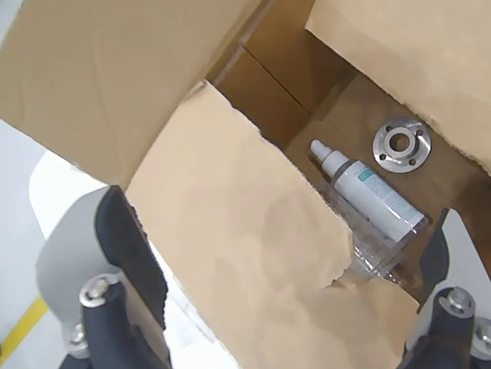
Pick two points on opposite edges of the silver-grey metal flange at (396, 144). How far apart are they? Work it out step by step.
Actual span: about 5.8 cm
Endpoints: (372, 142), (431, 149)
Span in the image = sqrt((431 - 372)^2 + (149 - 142)^2) = 59 px
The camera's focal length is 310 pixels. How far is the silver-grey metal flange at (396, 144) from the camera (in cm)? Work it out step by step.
Distance = focal length * actual span / span in the image = 310 * 5.8 / 59 = 30.5 cm
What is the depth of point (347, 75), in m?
0.344
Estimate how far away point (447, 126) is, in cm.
19.9
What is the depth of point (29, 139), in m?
1.622
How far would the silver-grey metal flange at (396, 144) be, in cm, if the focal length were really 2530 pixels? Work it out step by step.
Distance = focal length * actual span / span in the image = 2530 * 5.8 / 59 = 248.7 cm
